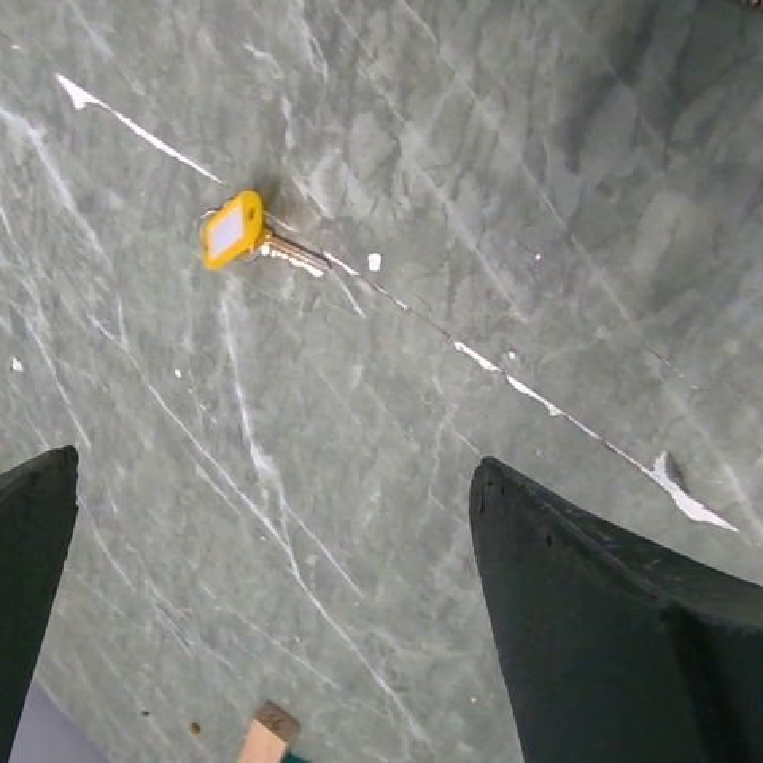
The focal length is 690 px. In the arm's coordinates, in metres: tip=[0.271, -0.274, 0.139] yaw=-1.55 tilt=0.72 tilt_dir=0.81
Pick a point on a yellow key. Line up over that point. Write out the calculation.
Yellow key: pixel (234, 237)
Where the gripper would land: (471, 319)
Error right in the picture: about -0.094 m
Error up in the picture: about 0.022 m
Picture right, in the arm's axes = (cos(yaw), sin(yaw)) = (cos(-1.55), sin(-1.55)) = (0.021, -1.000)
Picture up, in the arm's axes = (-sin(yaw), cos(yaw)) = (1.000, 0.021)
Move = error right * picture right + error up * picture up = -0.094 * (0.021, -1.000) + 0.022 * (1.000, 0.021) = (0.020, 0.094) m
Goal = tip + move = (0.271, -0.274) + (0.020, 0.094) = (0.291, -0.180) m
Length of the move = sqrt(0.020^2 + 0.094^2) = 0.096 m
Lined up to begin with (within 0.02 m)? 0.096 >= 0.02, so no
